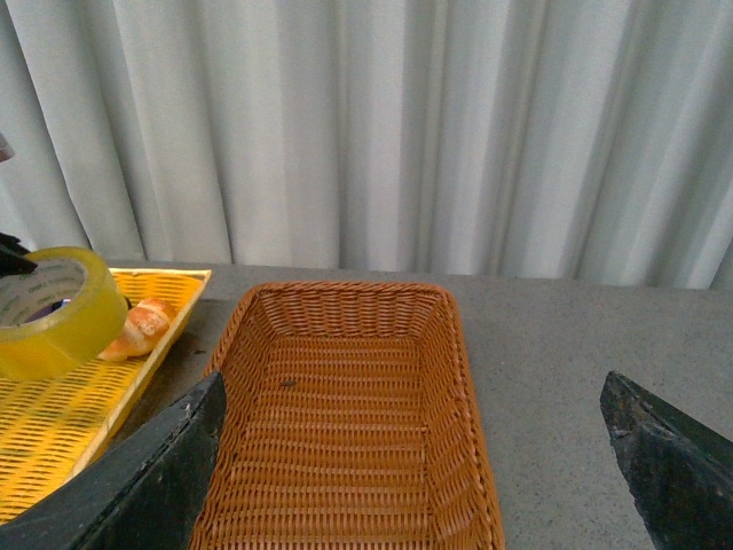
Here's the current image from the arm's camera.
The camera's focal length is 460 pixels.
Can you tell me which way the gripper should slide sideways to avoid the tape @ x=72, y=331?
right
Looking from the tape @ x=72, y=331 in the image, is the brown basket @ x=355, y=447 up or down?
down
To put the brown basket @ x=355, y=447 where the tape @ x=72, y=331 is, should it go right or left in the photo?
left
